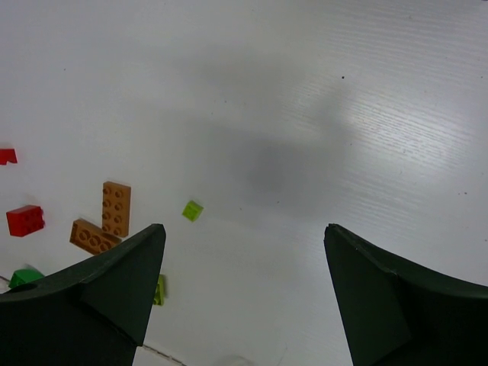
If someone said the smaller green brick at (192, 211) is to the right of the orange-brown brick at (116, 210) in this photo, would they be right?
yes
The orange-brown brick at (116, 210) would linger in the frame longest under a pan in which direction, right or left?
left
